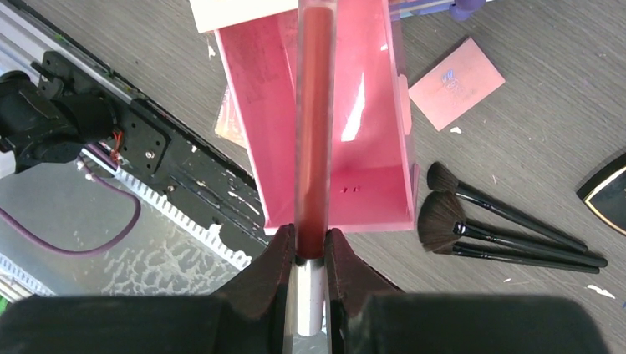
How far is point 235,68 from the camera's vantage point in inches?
6.34

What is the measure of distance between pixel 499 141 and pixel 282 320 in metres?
0.345

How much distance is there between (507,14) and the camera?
317 mm

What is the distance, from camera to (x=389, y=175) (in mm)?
206

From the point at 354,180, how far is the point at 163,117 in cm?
34.9

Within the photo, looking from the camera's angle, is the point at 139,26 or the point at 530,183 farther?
the point at 139,26

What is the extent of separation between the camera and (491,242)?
1.291ft

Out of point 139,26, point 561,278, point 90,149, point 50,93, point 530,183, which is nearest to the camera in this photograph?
point 530,183

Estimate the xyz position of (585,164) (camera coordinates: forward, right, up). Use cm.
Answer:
(33.9, 26.0, 1.2)

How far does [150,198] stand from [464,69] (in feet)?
1.425

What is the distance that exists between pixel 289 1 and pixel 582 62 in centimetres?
30.3

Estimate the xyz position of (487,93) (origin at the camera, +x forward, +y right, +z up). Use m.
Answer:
(0.335, 0.162, 0.077)

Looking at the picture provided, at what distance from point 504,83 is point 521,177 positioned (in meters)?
0.096

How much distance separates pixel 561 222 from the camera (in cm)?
36.4

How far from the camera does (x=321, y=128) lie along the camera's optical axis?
124 millimetres

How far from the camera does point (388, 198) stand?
0.594 feet

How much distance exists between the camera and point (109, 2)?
16.89 inches

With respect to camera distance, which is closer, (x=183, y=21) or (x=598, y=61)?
(x=598, y=61)

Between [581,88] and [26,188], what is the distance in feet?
2.520

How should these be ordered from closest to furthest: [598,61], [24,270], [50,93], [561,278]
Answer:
[598,61], [561,278], [50,93], [24,270]

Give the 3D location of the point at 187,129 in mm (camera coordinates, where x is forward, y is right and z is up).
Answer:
(483, -166, 62)

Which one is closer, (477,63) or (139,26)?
(477,63)

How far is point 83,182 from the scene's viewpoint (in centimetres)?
54.7
